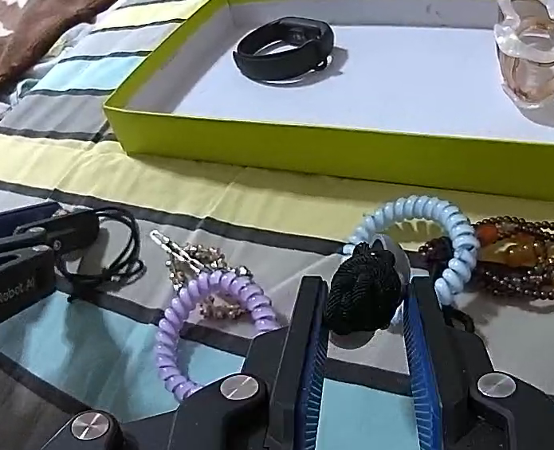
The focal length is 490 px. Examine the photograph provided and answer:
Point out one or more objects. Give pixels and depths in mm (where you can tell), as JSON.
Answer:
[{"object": "blue coil tie", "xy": [430, 229]}, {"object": "black fitness band", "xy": [284, 51]}, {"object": "purple coil tie", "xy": [210, 325]}, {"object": "lime-green tray", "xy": [366, 157], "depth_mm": 204}]

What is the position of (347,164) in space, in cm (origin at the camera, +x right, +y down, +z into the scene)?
(3.1, -2.7, 21.4)

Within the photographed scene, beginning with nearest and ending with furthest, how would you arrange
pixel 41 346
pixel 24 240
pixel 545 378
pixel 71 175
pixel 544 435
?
pixel 544 435, pixel 545 378, pixel 24 240, pixel 41 346, pixel 71 175

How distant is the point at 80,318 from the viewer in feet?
0.70

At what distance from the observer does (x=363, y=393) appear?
0.16 m

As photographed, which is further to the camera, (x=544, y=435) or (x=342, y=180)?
(x=342, y=180)

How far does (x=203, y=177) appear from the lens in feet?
0.83

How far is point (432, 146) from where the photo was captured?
0.18 m

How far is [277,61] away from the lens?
0.28 metres

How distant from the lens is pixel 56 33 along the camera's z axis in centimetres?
62.5

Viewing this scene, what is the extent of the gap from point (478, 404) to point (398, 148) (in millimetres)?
134

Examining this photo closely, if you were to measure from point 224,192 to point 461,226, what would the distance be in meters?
0.12

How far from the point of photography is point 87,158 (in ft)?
0.97

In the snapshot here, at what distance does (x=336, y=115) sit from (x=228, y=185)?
6.8 cm

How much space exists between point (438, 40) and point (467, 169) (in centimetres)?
13.2

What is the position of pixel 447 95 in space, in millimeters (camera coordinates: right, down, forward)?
(89, -68, 241)

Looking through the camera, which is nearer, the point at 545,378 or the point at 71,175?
the point at 545,378

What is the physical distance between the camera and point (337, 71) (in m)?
0.28
